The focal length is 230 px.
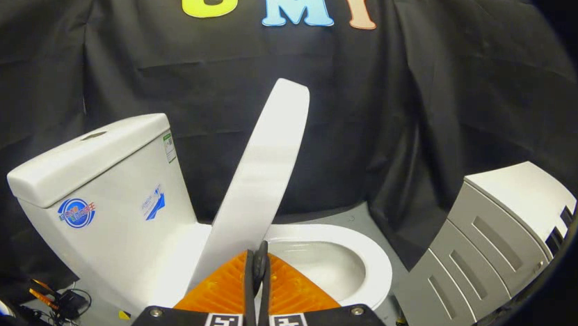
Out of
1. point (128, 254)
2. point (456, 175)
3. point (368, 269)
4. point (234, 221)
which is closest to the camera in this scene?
point (234, 221)

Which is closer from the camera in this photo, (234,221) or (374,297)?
(234,221)

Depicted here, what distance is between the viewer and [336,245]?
0.46m

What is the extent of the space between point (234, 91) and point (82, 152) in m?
0.85

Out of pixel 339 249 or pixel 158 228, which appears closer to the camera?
pixel 158 228

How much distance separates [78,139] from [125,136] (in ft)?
0.34

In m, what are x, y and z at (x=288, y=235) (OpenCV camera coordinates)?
(0.002, 0.176, 0.461)

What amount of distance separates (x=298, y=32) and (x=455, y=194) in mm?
1139

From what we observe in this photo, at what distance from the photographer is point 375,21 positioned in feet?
3.12

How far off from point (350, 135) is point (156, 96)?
38.48 inches

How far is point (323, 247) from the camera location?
1.518ft

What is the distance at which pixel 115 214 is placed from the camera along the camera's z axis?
0.23m

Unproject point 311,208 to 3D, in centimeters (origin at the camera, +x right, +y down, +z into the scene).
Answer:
(13.1, 28.8, 123.6)

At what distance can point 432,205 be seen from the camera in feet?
3.14

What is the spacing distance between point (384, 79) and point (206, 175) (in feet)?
3.56

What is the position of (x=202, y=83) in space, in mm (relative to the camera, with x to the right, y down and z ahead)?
(-379, -409, 913)

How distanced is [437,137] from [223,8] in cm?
123.2

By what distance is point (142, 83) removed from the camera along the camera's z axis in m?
0.83

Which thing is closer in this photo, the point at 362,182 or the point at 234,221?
the point at 234,221

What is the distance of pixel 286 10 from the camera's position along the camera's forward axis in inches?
34.90

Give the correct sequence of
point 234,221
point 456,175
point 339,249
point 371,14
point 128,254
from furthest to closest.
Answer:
point 371,14
point 456,175
point 339,249
point 128,254
point 234,221

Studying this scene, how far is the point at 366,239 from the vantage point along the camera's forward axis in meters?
0.46

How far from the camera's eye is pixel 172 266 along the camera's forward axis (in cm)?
36.2
